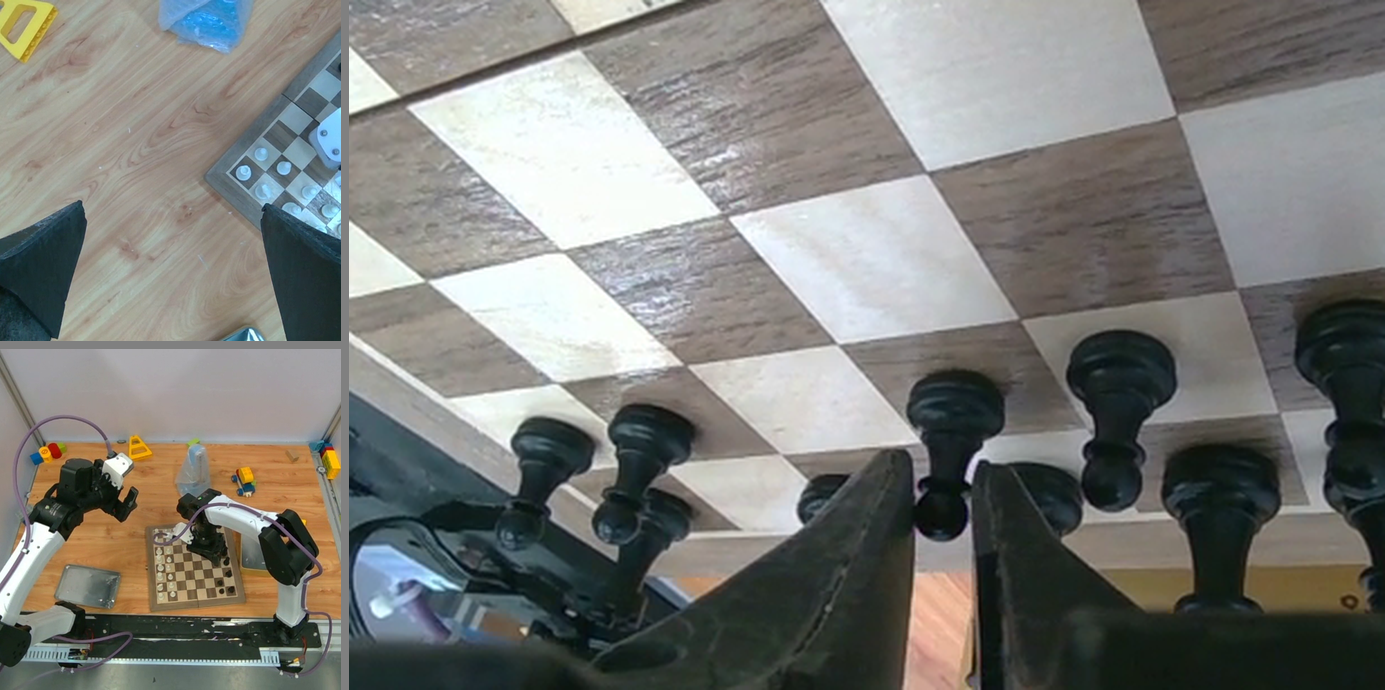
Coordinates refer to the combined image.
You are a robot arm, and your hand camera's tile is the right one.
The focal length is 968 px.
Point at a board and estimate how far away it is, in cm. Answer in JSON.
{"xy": [1001, 25], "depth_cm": 9.8}
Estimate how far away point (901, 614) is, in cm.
13.2
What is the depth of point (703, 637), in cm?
7.7
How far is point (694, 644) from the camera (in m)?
0.076
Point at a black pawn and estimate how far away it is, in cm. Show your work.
Pixel: (951, 412)
Edge pixels: (955, 369), (955, 535)
Apparent size = 535 - 369 = 166 px
True size: about 2.6 cm
Depth = focal length * true size / apparent size = 968 * 2.6 / 166 = 15.2 cm
